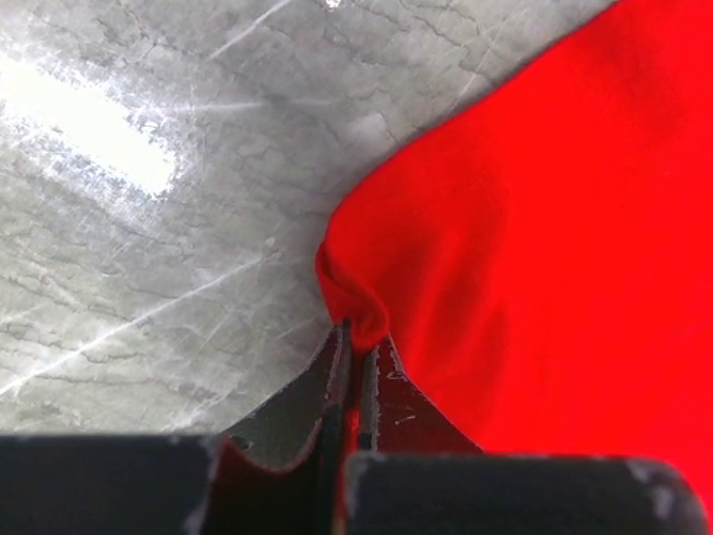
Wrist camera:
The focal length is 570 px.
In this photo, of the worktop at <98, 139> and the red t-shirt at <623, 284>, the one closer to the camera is the worktop.
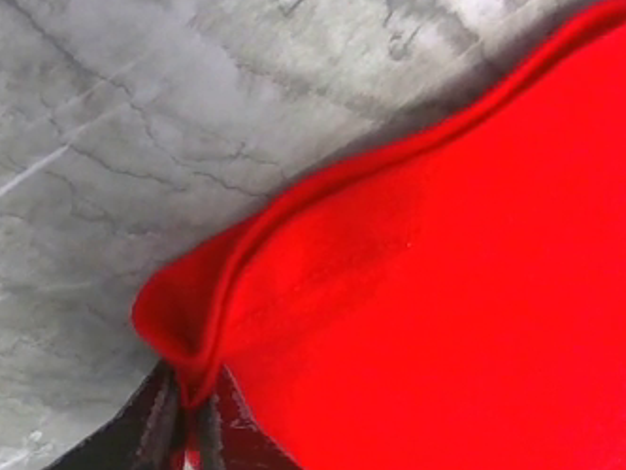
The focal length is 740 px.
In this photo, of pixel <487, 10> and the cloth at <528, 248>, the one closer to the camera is pixel <487, 10>.
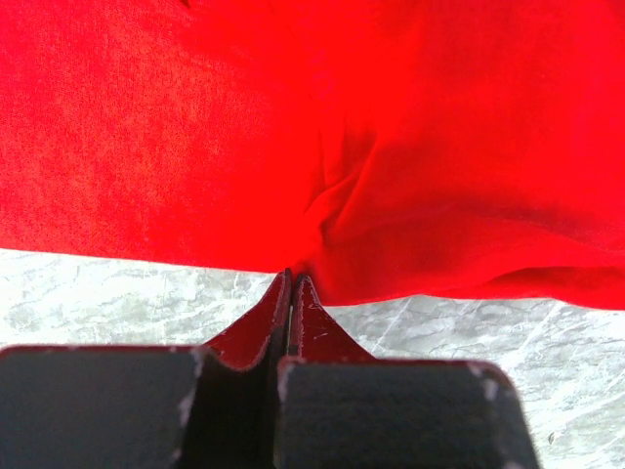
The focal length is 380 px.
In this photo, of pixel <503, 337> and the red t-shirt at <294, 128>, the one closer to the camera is the red t-shirt at <294, 128>.
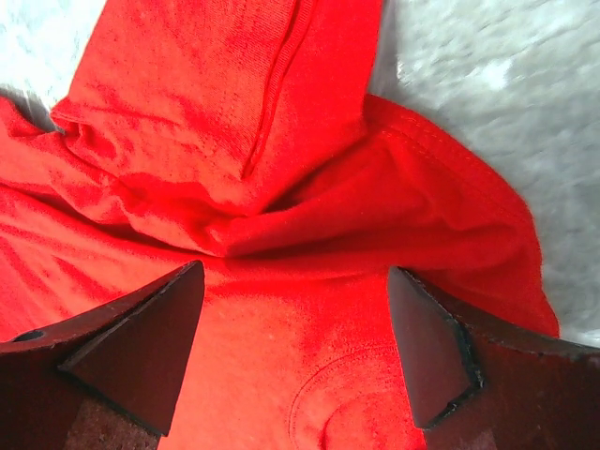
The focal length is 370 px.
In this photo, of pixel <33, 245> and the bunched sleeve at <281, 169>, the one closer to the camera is the bunched sleeve at <281, 169>.
